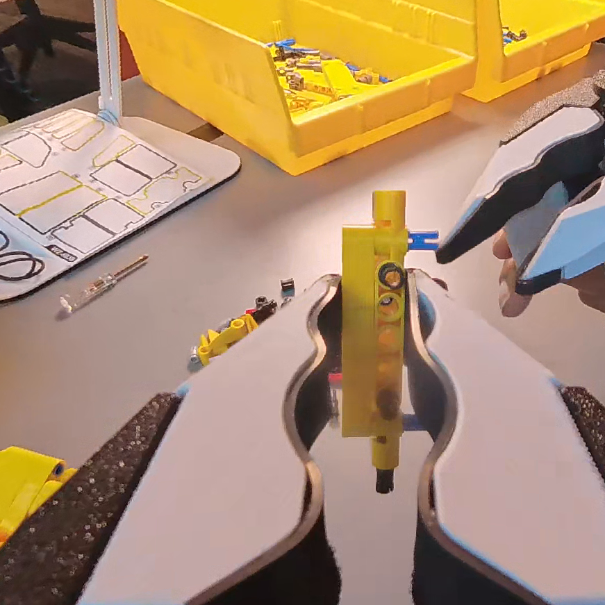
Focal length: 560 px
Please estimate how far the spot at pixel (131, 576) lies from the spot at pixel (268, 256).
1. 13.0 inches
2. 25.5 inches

1. 13.0 inches

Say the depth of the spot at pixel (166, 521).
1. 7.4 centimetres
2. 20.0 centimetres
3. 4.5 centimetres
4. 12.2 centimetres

1. 7.4 centimetres

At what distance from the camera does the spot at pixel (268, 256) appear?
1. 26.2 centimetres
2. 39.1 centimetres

2. 39.1 centimetres

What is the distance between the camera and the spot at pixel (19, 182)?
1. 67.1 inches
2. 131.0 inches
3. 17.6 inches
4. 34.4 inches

3. 17.6 inches

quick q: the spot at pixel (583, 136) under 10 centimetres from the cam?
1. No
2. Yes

1. No

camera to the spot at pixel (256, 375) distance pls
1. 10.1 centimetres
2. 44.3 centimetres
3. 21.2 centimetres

1. 10.1 centimetres

